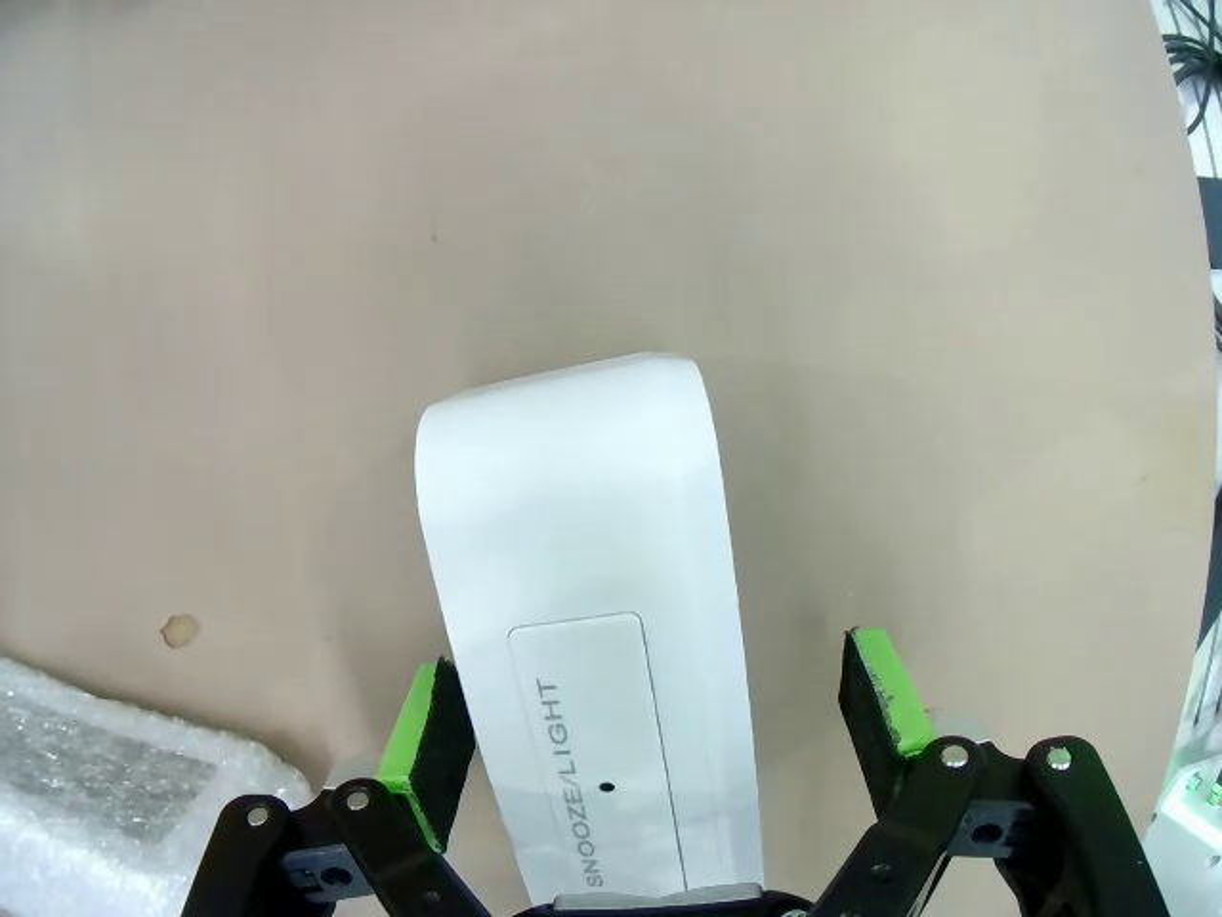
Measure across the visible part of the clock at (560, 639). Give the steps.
Actual span: about 4.7 cm
Endpoints: (453, 654), (739, 615)
Span in the image = sqrt((739 - 453)^2 + (654 - 615)^2) = 289 px
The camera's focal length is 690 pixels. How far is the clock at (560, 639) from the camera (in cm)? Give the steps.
Distance from the camera = focal length * actual span / span in the image = 690 * 4.7 / 289 = 11.2 cm
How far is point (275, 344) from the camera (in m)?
0.16
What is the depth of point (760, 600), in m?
0.18
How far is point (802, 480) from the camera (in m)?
0.18
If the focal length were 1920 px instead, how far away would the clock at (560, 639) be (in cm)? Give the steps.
Distance from the camera = focal length * actual span / span in the image = 1920 * 4.7 / 289 = 31.2 cm
